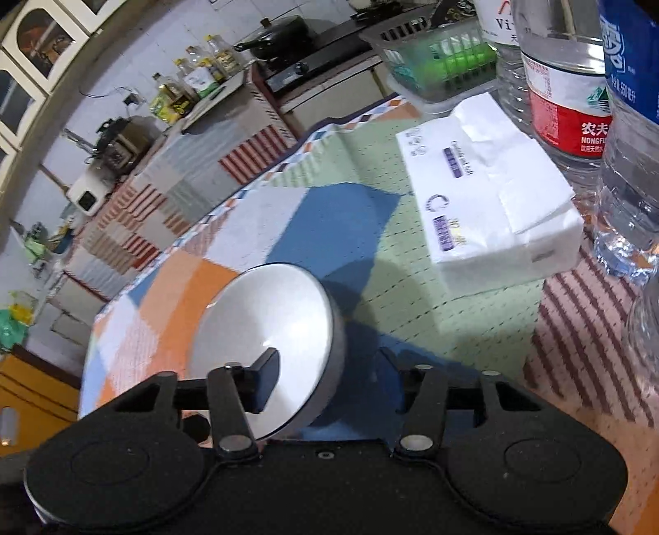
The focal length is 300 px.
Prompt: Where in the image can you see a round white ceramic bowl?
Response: (268, 329)

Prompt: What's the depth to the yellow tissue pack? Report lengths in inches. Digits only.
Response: Not found

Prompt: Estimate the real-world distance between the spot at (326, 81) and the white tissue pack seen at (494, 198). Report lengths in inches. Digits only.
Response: 39.3

